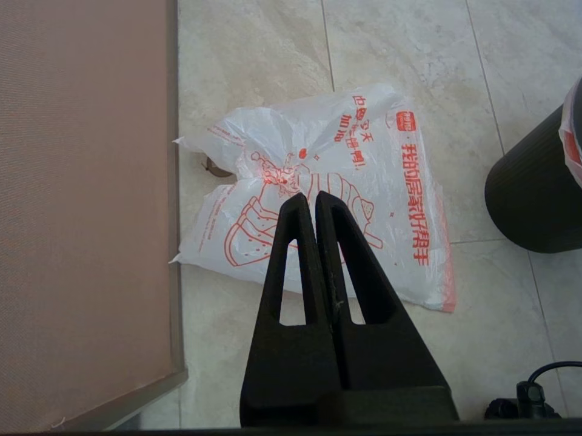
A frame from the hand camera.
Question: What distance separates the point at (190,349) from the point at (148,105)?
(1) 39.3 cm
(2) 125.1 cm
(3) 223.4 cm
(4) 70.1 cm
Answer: (1)

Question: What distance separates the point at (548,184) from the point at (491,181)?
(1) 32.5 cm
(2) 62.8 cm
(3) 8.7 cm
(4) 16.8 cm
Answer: (4)

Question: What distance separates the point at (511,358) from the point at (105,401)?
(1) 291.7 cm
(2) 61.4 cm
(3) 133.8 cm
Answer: (2)

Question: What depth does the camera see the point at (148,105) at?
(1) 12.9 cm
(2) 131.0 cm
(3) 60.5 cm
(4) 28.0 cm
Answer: (3)

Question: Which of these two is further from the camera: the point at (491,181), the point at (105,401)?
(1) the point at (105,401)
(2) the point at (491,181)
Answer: (2)

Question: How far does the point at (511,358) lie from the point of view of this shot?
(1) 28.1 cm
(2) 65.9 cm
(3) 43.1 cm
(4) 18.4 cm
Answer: (2)

